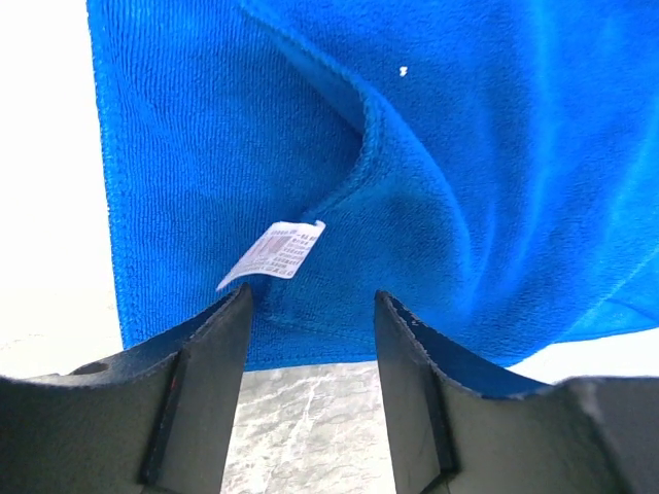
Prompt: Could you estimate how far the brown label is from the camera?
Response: Can't see any brown label.

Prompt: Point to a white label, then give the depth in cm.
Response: x=273, y=252, 13.6 cm

